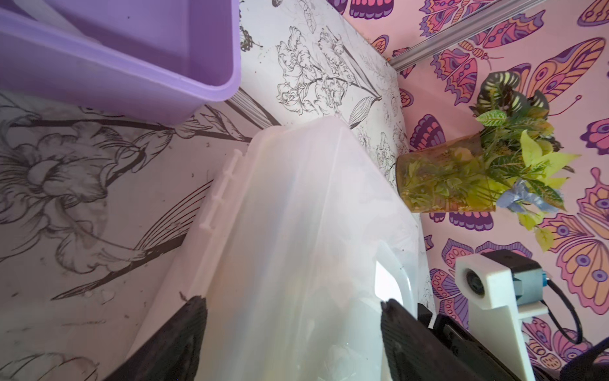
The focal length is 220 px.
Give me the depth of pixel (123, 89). 11.1 cm
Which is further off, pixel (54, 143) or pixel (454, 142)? Pixel (454, 142)
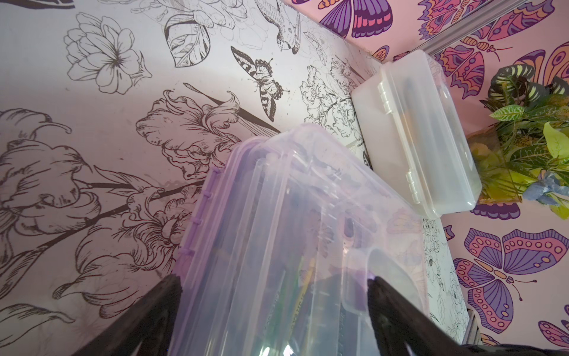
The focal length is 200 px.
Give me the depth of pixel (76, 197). 13.4 cm
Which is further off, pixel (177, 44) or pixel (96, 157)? Pixel (177, 44)
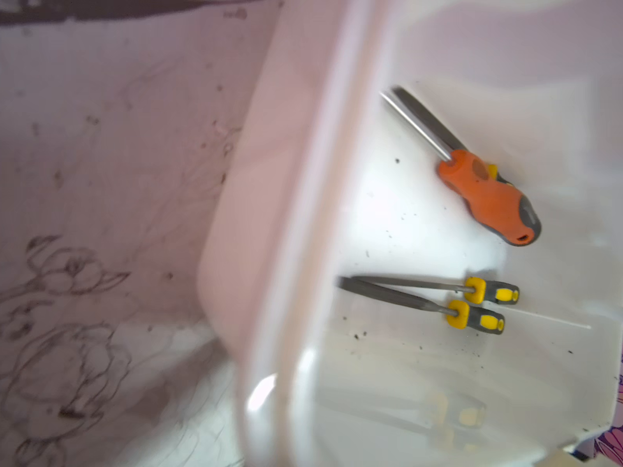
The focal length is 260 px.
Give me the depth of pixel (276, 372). 7.1 cm
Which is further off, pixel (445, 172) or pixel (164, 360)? Pixel (445, 172)
